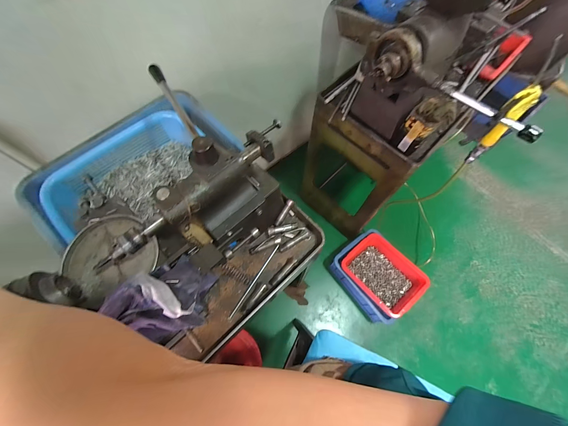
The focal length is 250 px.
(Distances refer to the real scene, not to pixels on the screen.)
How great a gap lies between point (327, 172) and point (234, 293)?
0.836 meters

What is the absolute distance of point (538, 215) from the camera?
1.428 m

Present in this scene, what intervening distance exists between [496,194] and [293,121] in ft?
4.162

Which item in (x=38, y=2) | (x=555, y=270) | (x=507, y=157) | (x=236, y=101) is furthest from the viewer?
(x=507, y=157)

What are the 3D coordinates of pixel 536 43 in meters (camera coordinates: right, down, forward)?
(1.540, -1.038, 1.503)

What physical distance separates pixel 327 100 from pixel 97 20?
0.571m

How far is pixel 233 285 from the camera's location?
0.561 meters

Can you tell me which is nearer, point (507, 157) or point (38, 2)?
point (38, 2)

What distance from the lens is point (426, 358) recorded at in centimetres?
112.0

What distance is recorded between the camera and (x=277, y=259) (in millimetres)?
589

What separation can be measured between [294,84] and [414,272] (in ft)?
3.191

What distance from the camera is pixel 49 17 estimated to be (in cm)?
44.6

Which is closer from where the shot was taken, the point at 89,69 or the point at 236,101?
the point at 89,69

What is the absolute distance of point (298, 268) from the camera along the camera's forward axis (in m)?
0.562

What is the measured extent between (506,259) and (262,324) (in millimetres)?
1323

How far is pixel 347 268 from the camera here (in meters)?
1.110

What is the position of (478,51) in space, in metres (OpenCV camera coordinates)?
(0.500, -0.417, 0.635)

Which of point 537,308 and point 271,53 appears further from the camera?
point 537,308

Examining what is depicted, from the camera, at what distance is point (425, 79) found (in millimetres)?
499

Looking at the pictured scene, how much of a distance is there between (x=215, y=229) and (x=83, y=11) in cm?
51.3

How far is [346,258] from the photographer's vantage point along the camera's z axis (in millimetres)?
1129

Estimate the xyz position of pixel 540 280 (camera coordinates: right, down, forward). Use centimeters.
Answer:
(130.9, 34.4, 125.5)

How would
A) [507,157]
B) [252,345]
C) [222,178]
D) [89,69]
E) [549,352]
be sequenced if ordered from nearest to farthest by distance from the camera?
[222,178], [89,69], [252,345], [549,352], [507,157]
